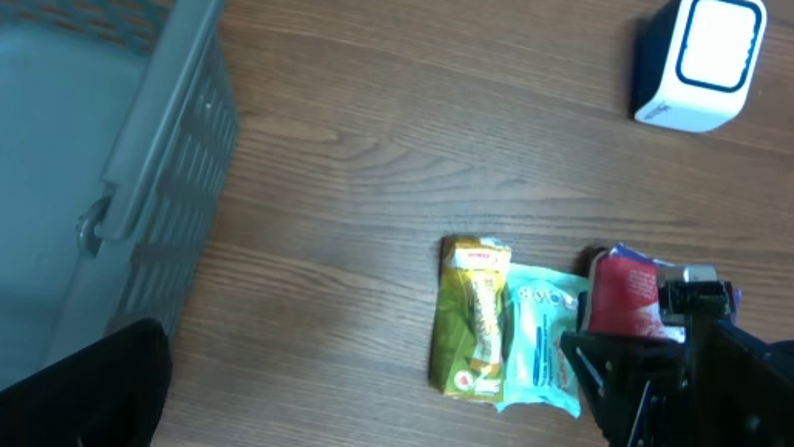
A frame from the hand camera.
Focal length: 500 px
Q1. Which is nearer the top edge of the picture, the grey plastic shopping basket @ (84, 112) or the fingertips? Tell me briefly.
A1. The grey plastic shopping basket @ (84, 112) is closer to the top edge than the fingertips.

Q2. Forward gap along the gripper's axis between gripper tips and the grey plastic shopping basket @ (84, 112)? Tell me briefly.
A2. Something like 13.0 inches.

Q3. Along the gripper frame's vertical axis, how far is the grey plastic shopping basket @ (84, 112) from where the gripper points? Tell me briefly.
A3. It's 2.8 inches down in the gripper's frame.

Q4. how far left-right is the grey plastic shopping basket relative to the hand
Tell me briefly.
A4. 11.4 inches to the left.

